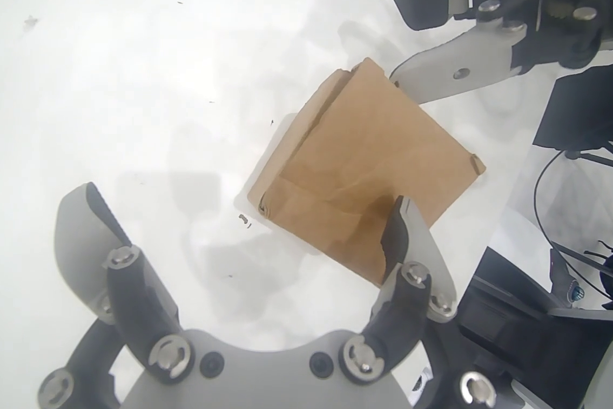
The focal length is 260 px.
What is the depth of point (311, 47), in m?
0.205
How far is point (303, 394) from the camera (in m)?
0.053
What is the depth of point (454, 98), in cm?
22.6
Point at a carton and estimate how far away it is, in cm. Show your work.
Position in the image: (368, 155)
Edge pixels: (301, 238), (421, 108)
Span in pixels = sqrt((421 - 301)^2 + (238 - 108)^2) = 177 px
Actual span: about 8.4 cm
Distance from the camera = focal length * actual span / span in pixels = 260 * 8.4 / 177 = 12.3 cm
